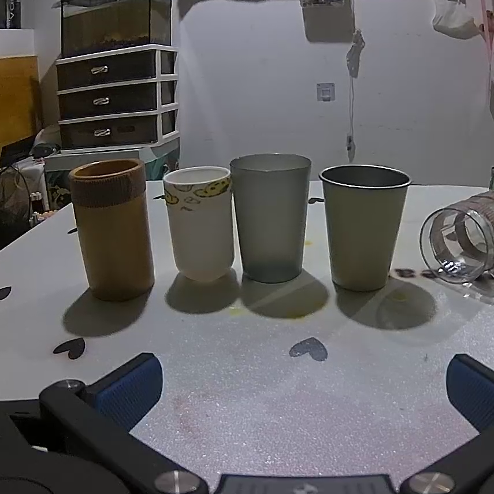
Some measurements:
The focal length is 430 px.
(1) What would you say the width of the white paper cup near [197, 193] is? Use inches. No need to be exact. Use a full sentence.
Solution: The width of the white paper cup near [197, 193] is 2 in.
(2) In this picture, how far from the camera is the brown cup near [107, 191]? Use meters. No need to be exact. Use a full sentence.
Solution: Relative to the camera, the brown cup near [107, 191] sits at a depth of 0.32 m.
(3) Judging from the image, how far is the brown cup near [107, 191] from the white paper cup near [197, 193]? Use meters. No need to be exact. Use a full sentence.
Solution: Measured in 3D, the distance from the brown cup near [107, 191] to the white paper cup near [197, 193] is 0.08 m.
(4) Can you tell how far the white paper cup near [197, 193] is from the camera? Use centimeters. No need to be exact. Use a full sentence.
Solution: The z-distance from the camera to the white paper cup near [197, 193] is 35 cm.
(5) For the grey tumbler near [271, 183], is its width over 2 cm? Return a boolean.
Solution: True
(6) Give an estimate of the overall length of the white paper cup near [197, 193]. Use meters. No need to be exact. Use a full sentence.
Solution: At its longest, the white paper cup near [197, 193] measures roughly 0.11 m.
